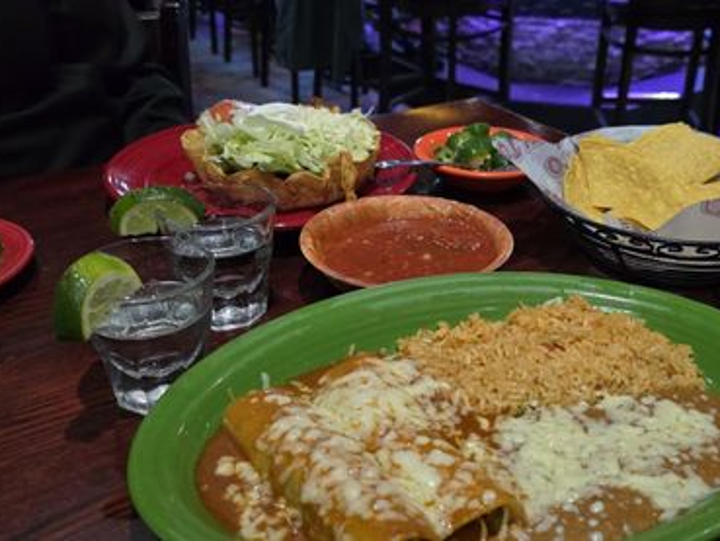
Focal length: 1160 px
**What does the red plate at (176, 168) measure lengthwise (centimeters)? Answer in a sentence.**
In the real world, the longest dimension of the red plate at (176, 168) is about 22.1 cm.

**In terms of distance to the camera, which is greater: the basket of tortilla chips or the red plate at (176, 168)? Answer in a sentence.**
Checking the basket of tortilla chips against the red plate at (176, 168), the farther from the camera turns out to be the red plate.

**Compute the real length of the red bowl at (393, 211). (in centimeters) Answer in a sentence.**
The length of the red bowl at (393, 211) is about 13.1 cm.

**I'd like the distance from the camera to the paper liner in basket. (in centimeters) Answer in a sentence.**
Measured from the camera, the paper liner in basket is 68.5 cm away.

**Need the small bowl of salsa at (402, 239)'s length. (in centimeters) Answer in a sentence.**
Physically, the small bowl of salsa at (402, 239) is about 12.9 cm in length.

**What's the range from the camera to the red bowl at (393, 211) (centimeters)? Answer in a sentence.**
Looking through the camera, the red bowl at (393, 211) is about 74.7 cm away.

